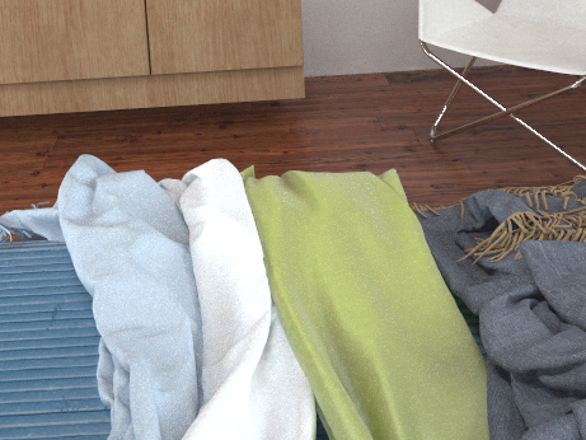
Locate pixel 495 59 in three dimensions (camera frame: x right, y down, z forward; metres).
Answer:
(0.52, -0.40, 2.86)

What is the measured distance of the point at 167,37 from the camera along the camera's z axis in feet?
10.2

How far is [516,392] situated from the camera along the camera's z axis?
1.43 metres

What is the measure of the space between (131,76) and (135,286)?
5.15 ft

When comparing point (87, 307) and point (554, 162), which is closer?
point (87, 307)

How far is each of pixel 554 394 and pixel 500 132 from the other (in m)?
1.93

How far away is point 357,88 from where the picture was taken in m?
3.69

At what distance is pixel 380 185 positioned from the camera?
2024mm

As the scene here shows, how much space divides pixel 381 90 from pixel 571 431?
2.56 m

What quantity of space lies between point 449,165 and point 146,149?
863 millimetres

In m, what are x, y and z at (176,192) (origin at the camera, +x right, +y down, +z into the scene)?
(-0.22, -0.05, 2.12)

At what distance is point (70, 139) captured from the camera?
3.36m

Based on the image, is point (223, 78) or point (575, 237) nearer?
point (575, 237)

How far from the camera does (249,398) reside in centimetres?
150

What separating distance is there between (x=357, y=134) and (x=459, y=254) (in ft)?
4.78

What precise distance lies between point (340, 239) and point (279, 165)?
52.1 inches

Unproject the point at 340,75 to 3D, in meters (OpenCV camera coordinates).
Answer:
(0.16, -0.48, 3.82)

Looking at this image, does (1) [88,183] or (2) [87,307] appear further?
(1) [88,183]

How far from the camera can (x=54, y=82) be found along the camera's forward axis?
3.18 metres

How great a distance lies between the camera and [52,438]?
1528mm

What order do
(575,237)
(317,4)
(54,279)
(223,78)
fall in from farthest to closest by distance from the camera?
(317,4), (223,78), (54,279), (575,237)

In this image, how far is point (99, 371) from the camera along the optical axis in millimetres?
1647

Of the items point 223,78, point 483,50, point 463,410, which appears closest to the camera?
point 463,410
